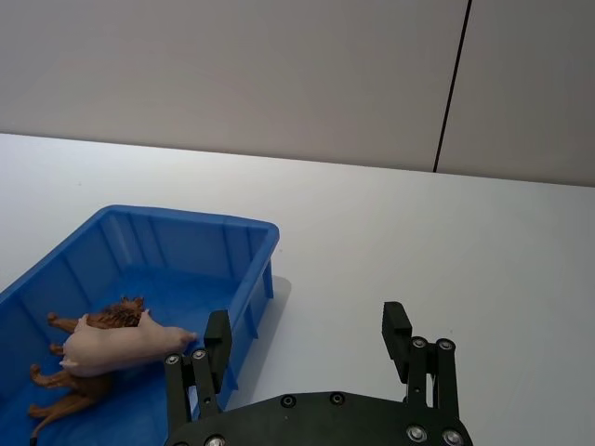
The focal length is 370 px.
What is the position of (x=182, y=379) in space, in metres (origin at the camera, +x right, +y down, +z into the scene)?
(-0.043, 0.059, 0.138)

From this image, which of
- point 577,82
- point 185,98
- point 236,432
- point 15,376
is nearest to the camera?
point 236,432

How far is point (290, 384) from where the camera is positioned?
0.28 m

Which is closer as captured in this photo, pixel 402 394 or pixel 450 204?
pixel 402 394

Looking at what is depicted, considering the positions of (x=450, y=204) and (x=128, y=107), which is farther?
(x=128, y=107)

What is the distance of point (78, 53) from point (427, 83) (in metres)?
0.51

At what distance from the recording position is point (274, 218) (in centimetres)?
44.6

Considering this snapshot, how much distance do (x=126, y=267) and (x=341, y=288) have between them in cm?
21.9

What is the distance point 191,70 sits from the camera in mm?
525

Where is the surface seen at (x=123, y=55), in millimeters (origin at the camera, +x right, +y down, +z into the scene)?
(-254, -247, 533)

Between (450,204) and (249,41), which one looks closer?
(450,204)

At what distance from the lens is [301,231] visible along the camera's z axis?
42.4 centimetres

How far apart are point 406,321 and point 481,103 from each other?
0.41 metres

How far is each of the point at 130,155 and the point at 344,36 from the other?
0.37 m

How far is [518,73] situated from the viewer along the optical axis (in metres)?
0.43

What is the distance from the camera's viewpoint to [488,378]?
0.28 m

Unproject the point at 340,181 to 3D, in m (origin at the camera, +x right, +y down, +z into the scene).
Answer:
(0.061, -0.057, 0.502)

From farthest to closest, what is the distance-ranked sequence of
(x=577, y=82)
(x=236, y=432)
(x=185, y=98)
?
(x=185, y=98) > (x=577, y=82) > (x=236, y=432)

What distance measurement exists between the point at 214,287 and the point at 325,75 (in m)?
0.32

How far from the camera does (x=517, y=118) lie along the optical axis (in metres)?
0.46

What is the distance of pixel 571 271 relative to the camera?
36.1 cm

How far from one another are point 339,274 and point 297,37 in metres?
0.31

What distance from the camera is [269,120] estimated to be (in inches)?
21.55
